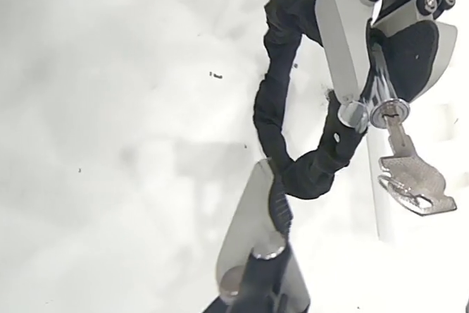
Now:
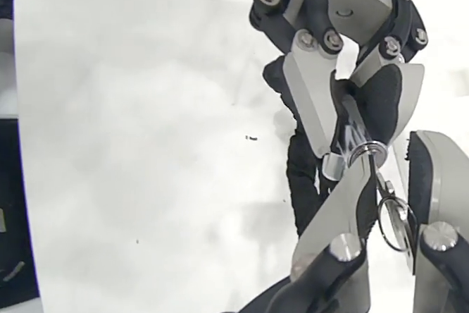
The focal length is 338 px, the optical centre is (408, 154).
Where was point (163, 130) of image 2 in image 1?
[121, 50]
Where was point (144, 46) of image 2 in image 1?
out of view
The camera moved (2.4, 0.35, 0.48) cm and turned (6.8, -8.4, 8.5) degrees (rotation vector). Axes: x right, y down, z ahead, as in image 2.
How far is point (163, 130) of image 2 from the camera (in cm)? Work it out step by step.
Match in image 1: (121, 50)
Lens distortion: too large to triangulate
Depth ≈ 34.4 cm
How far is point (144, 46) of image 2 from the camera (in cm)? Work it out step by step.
Match in image 1: out of view, so can't triangulate
Depth ≈ 34.9 cm
